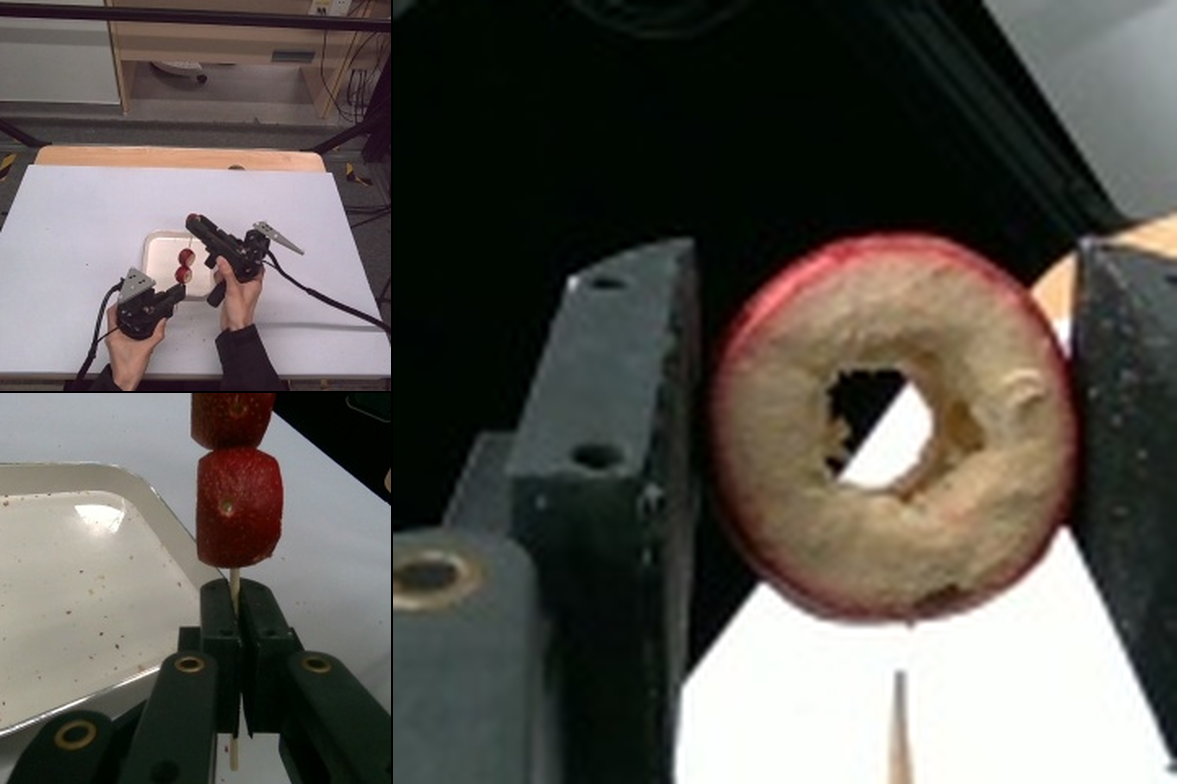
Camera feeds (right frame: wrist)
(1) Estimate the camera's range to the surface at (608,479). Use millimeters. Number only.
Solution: 73
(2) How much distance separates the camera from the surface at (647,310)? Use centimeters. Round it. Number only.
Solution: 10
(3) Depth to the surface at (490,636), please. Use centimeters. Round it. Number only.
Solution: 7
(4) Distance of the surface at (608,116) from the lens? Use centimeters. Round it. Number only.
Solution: 139
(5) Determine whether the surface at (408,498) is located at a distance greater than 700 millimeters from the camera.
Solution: Yes
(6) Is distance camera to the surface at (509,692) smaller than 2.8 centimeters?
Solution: No
